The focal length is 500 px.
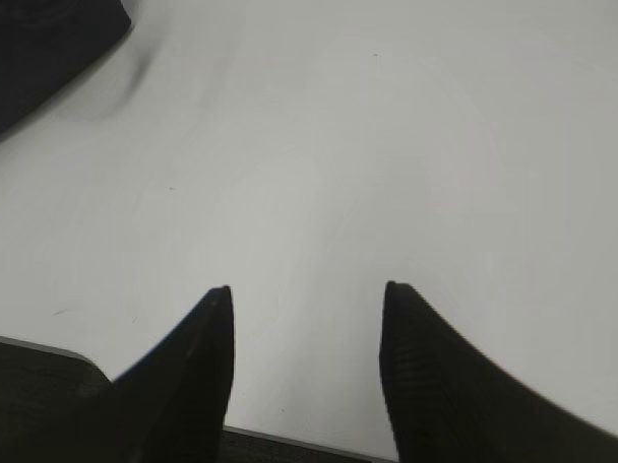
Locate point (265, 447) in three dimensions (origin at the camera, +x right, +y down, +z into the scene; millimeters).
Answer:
(-27, 135, 319)

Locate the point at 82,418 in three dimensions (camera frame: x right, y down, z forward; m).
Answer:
(-0.031, 0.026, 0.070)

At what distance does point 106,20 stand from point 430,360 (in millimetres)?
490

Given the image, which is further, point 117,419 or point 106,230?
point 106,230

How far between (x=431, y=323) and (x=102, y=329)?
0.304 meters

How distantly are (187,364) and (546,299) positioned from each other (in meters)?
0.357

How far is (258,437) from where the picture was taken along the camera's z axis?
321 mm

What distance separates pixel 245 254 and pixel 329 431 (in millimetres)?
141

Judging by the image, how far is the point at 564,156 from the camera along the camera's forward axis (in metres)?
0.458

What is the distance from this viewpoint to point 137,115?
457 mm

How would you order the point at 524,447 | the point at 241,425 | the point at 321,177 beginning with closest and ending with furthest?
the point at 524,447 → the point at 241,425 → the point at 321,177

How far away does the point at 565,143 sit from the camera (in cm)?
46.7

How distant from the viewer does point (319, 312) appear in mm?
364

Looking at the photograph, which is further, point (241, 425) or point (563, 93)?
point (563, 93)

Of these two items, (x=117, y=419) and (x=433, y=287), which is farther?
(x=433, y=287)

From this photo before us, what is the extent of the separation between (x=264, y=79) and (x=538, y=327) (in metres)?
0.331

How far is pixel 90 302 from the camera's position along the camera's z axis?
1.173 ft

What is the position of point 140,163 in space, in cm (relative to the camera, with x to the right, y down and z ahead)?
(-14.4, -5.8, 42.7)

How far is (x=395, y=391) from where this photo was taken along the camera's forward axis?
110mm

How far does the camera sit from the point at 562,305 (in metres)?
0.377

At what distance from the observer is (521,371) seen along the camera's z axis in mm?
348

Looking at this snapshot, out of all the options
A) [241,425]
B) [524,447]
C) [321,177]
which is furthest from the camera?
[321,177]

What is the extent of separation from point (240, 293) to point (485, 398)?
11.99 inches
